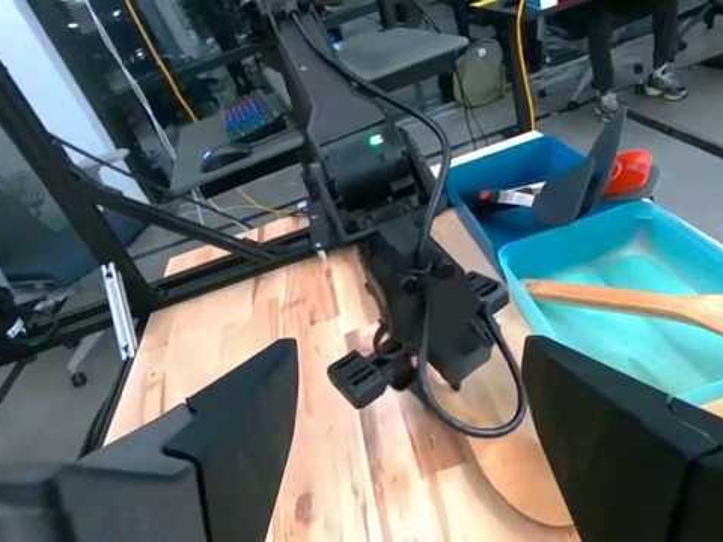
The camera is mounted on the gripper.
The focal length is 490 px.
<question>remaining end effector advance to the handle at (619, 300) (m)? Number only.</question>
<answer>0.331</answer>
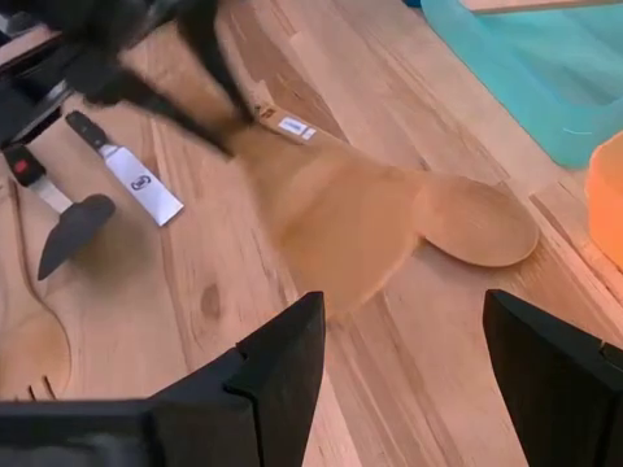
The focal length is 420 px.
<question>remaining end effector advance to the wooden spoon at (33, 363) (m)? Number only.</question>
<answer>0.170</answer>
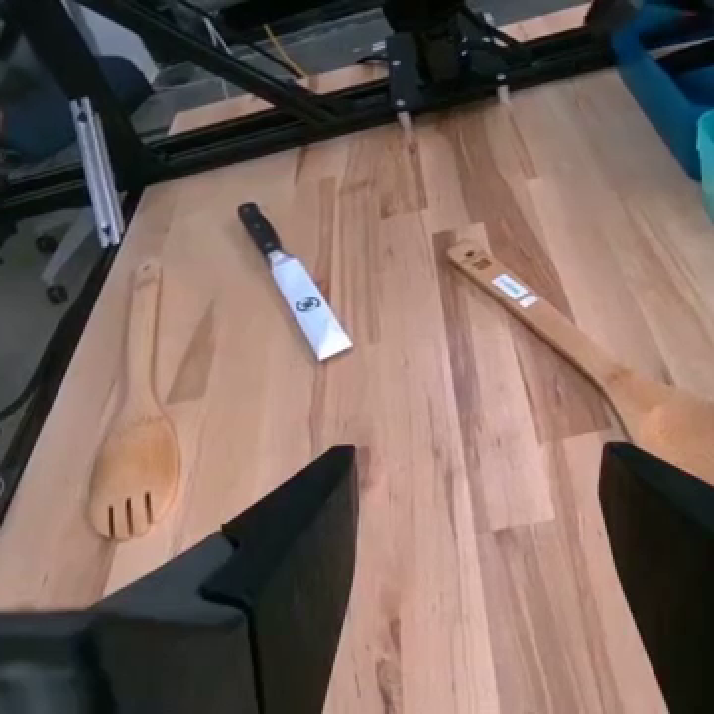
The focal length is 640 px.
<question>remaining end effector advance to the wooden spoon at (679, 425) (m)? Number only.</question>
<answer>0.224</answer>
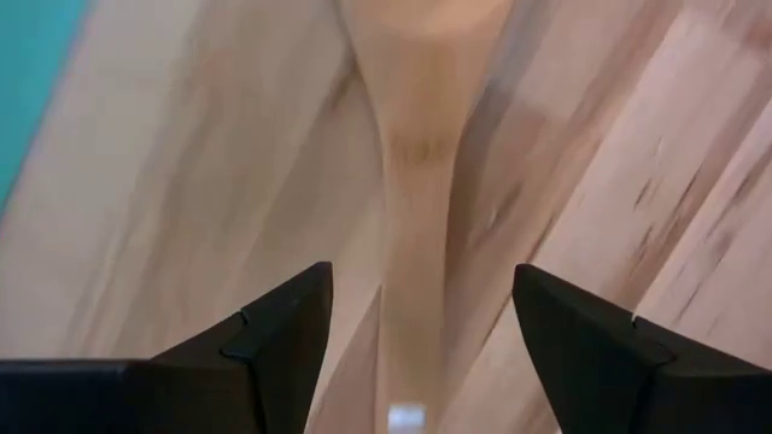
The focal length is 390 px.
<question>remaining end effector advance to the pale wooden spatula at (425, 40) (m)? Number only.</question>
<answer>0.026</answer>
